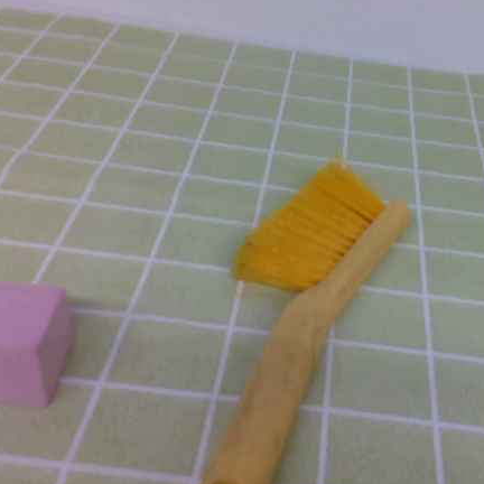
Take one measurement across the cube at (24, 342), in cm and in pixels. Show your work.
True span ≈ 4.9 cm
Opposite edges: (24, 285), (24, 405)
Span in pixels = 405 − 285 = 120 px
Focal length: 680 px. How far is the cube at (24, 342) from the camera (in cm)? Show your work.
Depth = focal length × true span ÷ span in pixels = 680 × 4.9 ÷ 120 = 27.8 cm
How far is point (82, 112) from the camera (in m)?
0.453
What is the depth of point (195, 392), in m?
0.300
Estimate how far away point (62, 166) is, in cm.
40.6
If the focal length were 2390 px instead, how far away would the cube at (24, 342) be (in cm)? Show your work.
Depth = focal length × true span ÷ span in pixels = 2390 × 4.9 ÷ 120 = 97.6 cm
